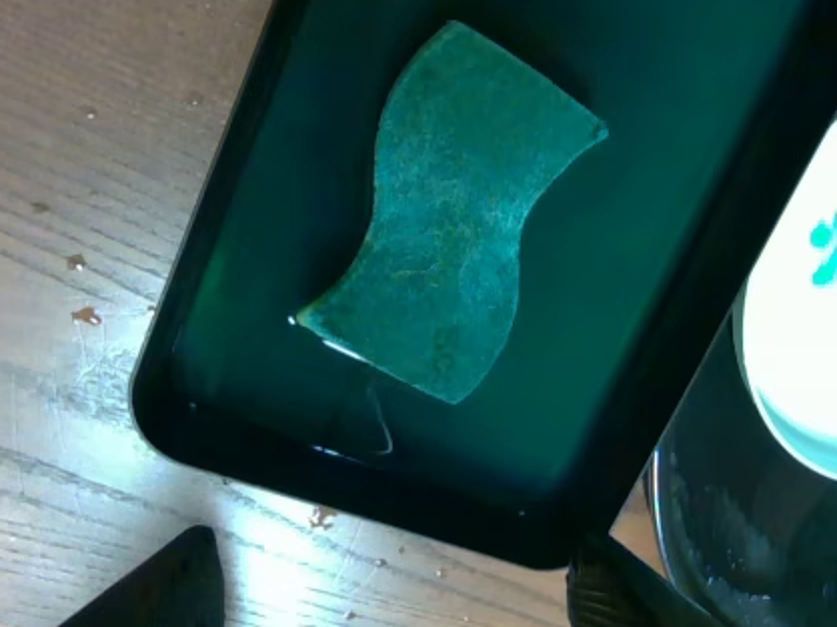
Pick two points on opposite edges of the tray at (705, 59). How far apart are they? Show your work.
Physical size ~ 19.4 cm
Edges: (239, 101), (736, 291)
Size in pixels = sqrt((736 - 239)**2 + (291 - 101)**2) = 532 px
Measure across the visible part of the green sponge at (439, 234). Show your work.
Physical size ~ 11.4 cm
Edges: (376, 366), (522, 63)
Size in pixels = sqrt((522 - 376)**2 + (366 - 63)**2) = 336 px
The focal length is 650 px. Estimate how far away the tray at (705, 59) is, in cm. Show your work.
Distance from the camera = focal length * physical size / size in pixels = 650 * 19.4 / 532 = 23.7 cm
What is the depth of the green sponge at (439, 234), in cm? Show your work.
Distance from the camera = focal length * physical size / size in pixels = 650 * 11.4 / 336 = 22.1 cm
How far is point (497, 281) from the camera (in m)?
0.24
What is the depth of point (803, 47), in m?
0.25
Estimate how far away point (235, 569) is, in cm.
28.1
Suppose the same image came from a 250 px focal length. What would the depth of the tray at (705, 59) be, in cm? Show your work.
Distance from the camera = focal length * physical size / size in pixels = 250 * 19.4 / 532 = 9.1 cm
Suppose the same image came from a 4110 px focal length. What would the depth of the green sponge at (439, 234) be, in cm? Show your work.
Distance from the camera = focal length * physical size / size in pixels = 4110 * 11.4 / 336 = 139.4 cm
